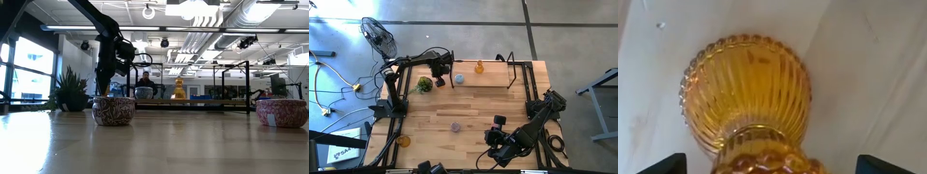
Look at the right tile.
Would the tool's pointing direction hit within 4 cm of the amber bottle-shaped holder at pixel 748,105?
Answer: Yes.
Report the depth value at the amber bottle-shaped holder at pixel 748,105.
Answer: The camera is 12.0 cm from the amber bottle-shaped holder at pixel 748,105.
